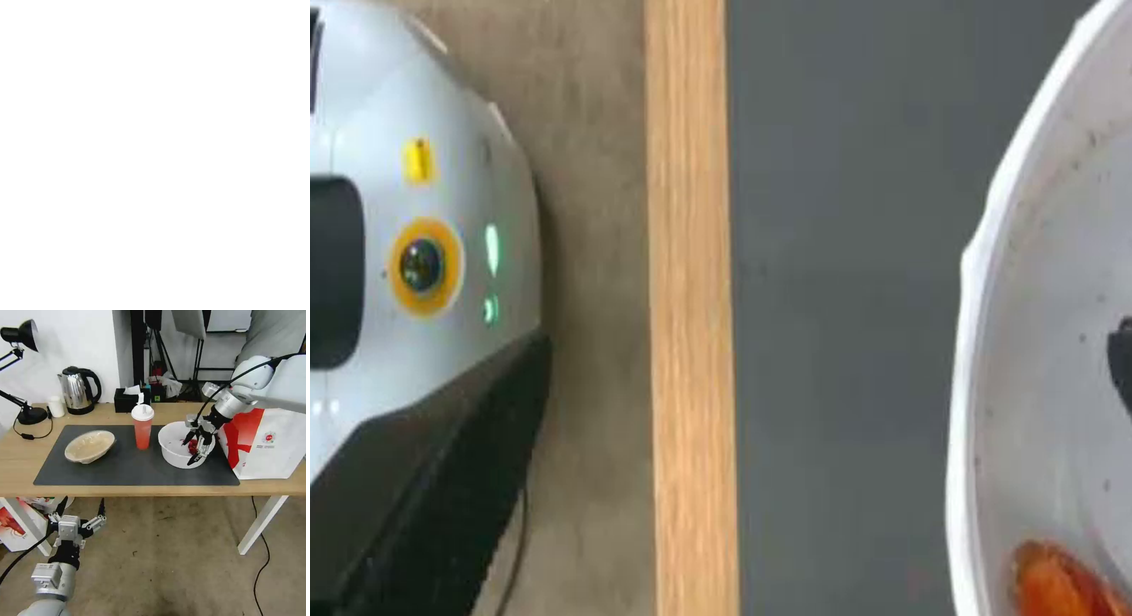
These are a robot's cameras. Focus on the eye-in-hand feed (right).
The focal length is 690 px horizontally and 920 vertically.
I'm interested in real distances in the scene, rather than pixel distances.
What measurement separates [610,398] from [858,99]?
875 millimetres

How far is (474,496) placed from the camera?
0.327 ft

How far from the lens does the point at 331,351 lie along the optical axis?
32.59 inches

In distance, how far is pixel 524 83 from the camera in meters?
1.104

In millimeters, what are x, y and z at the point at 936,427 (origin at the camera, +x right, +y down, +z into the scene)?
(80, 33, 251)

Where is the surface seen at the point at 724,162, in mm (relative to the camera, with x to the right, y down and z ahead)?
(2, -43, 268)

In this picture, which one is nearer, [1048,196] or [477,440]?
[477,440]

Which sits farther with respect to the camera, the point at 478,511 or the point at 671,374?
the point at 671,374

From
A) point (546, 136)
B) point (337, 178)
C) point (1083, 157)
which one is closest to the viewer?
point (1083, 157)

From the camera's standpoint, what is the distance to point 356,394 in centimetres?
83.2

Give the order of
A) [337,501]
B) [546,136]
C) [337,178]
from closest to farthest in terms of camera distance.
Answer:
[337,501] < [337,178] < [546,136]

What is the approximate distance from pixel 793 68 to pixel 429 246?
67.3 cm

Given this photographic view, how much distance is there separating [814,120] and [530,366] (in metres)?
0.171

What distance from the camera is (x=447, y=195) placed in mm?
847

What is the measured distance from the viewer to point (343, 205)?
831mm

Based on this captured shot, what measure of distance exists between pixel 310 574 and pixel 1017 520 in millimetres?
231

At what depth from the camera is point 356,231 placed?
2.725ft

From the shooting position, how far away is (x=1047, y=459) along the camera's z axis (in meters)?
0.245

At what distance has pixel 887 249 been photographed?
0.256 meters

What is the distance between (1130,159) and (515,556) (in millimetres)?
1018

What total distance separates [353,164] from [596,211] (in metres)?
0.349

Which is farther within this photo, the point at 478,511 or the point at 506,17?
the point at 506,17

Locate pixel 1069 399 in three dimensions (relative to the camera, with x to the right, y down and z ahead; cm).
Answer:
(12.8, 2.5, 24.4)
